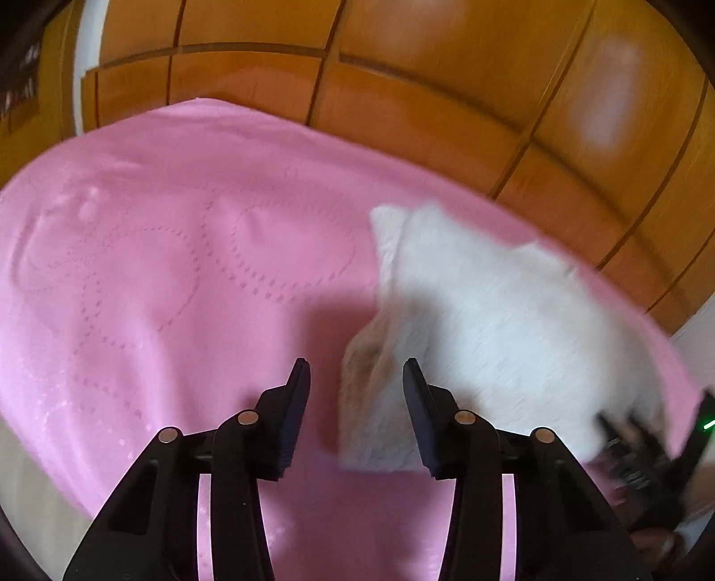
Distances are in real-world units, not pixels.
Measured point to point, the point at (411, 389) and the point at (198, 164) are 33.1cm apart.
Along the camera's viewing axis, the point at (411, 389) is 10.2cm out.
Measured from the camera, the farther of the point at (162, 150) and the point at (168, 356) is the point at (162, 150).
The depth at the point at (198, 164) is 26.4cm.
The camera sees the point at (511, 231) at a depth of 40.1cm.
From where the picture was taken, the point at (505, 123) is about 35.9cm away.
